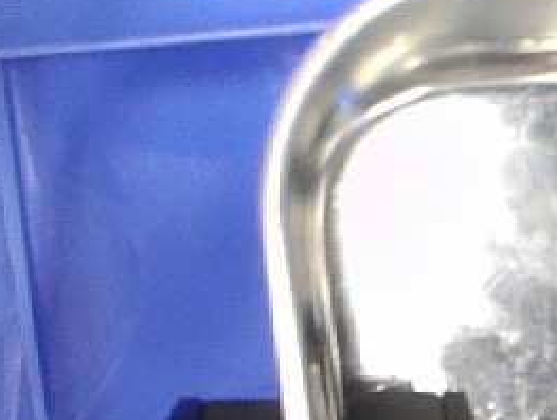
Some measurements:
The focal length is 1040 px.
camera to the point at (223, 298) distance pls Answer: ~29.0 centimetres
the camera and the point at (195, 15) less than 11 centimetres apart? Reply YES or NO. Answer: NO
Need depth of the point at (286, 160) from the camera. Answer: ~14.8 centimetres
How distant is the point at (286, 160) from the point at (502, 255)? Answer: ~3.6 centimetres
